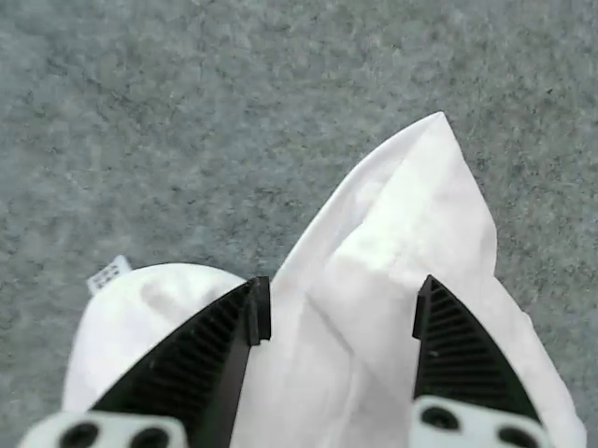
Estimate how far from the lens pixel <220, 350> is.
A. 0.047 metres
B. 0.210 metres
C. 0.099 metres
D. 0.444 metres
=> C.
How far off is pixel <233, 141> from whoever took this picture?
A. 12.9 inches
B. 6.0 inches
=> B.
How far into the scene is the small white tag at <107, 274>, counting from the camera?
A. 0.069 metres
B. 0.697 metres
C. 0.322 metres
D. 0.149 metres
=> D.
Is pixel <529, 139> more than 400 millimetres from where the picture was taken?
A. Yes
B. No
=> B.
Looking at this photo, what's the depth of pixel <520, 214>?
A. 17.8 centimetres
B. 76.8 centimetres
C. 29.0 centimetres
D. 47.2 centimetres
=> A.
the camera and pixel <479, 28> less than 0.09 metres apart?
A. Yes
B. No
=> B.
